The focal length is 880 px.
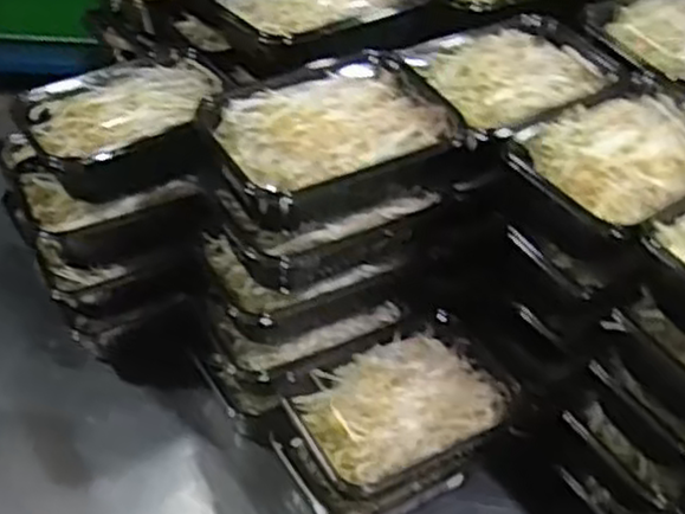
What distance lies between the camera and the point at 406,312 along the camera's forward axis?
78.1 cm

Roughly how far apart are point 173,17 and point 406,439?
49.9cm

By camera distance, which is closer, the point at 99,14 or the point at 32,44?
the point at 99,14

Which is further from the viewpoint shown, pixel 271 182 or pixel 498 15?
pixel 498 15

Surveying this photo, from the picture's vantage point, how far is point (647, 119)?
688 millimetres

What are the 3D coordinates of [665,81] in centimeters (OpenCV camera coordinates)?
(26.6, -14.5, 73.3)

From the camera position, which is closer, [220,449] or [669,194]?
[669,194]

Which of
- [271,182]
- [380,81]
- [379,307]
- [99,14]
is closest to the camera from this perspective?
[271,182]

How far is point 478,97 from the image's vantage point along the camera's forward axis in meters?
0.72

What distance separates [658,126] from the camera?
680 mm

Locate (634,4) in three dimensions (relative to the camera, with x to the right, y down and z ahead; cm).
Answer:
(27.3, -23.6, 83.1)

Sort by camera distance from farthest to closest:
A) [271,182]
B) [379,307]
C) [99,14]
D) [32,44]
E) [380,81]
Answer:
1. [32,44]
2. [99,14]
3. [379,307]
4. [380,81]
5. [271,182]

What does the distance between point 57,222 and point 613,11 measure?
0.54 meters

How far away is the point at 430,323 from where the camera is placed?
762mm

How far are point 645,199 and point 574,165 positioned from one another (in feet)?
0.18

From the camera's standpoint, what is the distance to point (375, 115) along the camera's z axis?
654 mm

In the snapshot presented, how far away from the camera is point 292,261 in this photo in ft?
2.13

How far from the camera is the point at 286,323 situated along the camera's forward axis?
28.10 inches

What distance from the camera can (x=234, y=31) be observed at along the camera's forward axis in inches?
30.97

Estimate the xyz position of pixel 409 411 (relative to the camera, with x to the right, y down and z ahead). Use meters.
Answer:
(0.053, 0.122, 0.695)

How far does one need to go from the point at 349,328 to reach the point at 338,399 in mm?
84

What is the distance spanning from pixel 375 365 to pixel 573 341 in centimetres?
15.9

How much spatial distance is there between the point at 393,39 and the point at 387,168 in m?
0.17
